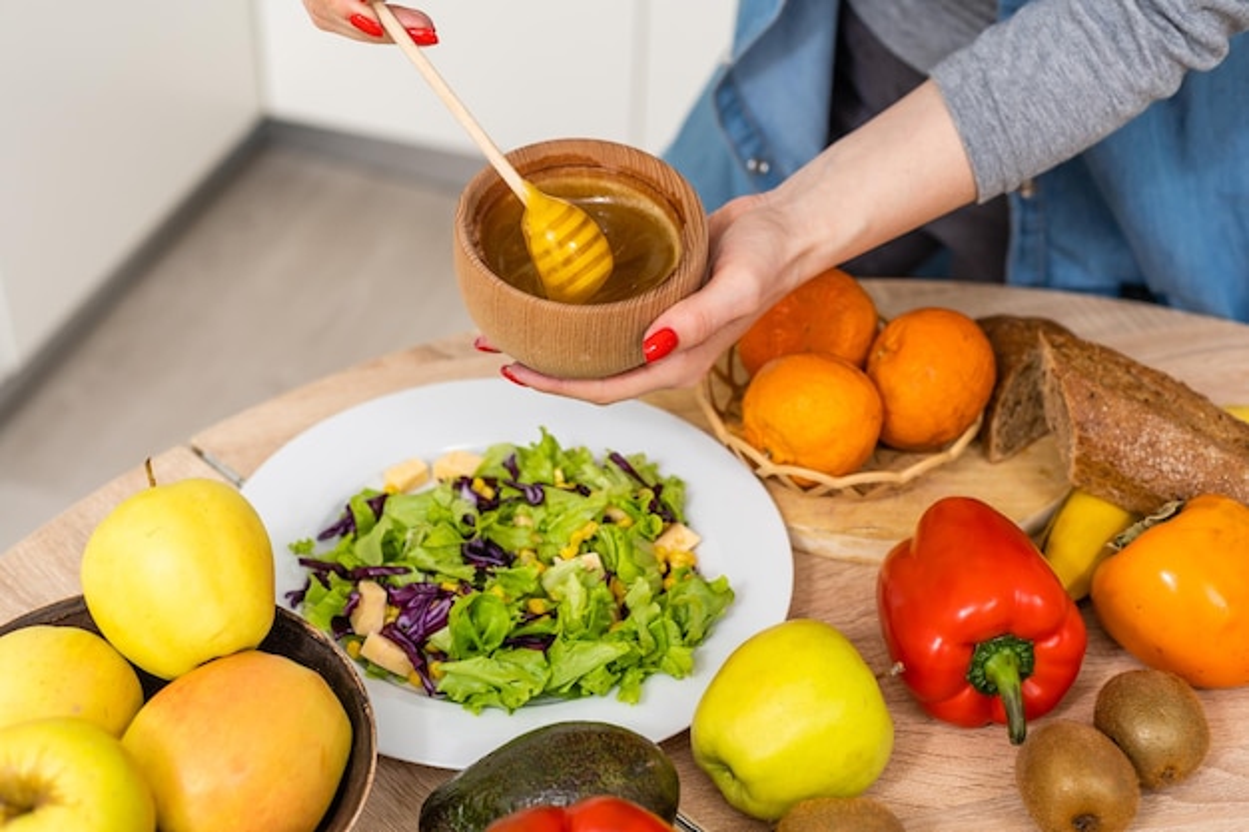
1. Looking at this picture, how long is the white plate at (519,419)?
0.269 meters.
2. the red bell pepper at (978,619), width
0.080 meters.
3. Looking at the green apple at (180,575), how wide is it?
0.073 meters.
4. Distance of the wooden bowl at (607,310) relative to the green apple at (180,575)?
0.211 meters.
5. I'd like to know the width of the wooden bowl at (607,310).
0.111 meters.
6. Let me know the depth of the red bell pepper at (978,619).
0.961 meters.
